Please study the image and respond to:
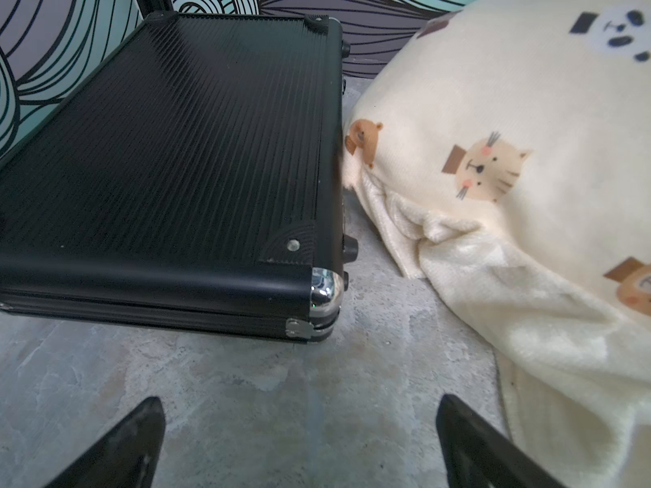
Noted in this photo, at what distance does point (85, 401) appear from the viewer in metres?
0.135

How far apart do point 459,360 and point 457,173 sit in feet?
0.322

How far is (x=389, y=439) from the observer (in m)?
0.140

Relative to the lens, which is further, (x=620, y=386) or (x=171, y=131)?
(x=171, y=131)

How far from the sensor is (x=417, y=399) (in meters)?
0.151

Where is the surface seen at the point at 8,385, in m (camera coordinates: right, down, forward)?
(-0.177, 0.074, 0.135)

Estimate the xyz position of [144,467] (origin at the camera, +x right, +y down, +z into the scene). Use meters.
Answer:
(-0.054, 0.063, 0.076)

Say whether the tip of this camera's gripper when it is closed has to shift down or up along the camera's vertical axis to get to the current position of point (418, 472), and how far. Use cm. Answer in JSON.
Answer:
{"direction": "down", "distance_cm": 5.1}

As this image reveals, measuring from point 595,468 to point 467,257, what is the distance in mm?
96

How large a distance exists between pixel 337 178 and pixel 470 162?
2.56 inches

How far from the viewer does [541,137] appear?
0.129 meters

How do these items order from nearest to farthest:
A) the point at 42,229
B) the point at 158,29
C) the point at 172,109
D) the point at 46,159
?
the point at 42,229
the point at 46,159
the point at 172,109
the point at 158,29

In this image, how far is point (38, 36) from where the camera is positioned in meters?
0.216

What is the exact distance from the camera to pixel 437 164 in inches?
5.64

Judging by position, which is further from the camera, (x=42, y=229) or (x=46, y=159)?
(x=46, y=159)

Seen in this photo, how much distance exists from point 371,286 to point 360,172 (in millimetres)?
70

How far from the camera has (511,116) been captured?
0.132 metres

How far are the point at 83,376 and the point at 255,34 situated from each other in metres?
0.287

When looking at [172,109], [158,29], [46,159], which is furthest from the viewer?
[158,29]

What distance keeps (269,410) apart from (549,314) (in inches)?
5.86

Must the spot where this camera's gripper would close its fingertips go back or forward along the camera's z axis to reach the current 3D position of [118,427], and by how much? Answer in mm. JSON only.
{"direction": "back", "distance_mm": 24}

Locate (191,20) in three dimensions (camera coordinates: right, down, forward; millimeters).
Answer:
(-136, -212, 267)

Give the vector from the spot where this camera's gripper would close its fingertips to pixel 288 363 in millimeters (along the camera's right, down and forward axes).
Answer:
(-13, 13, 60)

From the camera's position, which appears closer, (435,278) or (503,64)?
(503,64)

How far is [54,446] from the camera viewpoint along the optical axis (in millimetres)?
123

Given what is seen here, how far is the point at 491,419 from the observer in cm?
15.0

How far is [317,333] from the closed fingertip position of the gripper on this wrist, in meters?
0.044
